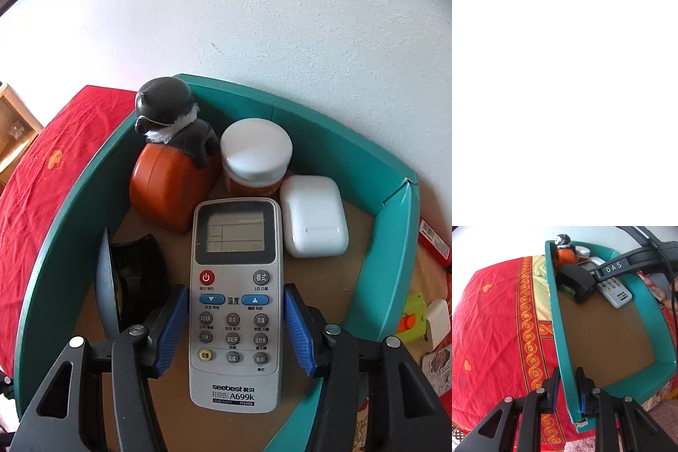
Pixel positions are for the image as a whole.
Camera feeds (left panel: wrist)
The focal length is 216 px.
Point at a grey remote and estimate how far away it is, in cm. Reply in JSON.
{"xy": [236, 348], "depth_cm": 10.1}
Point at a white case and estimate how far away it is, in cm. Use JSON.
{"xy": [315, 215], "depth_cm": 11.8}
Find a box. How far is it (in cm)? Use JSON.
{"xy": [375, 184], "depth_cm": 11.0}
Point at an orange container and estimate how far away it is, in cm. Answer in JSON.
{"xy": [163, 191], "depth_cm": 10.2}
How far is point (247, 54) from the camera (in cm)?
10.4
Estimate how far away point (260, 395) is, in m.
0.09
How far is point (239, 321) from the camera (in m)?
0.10
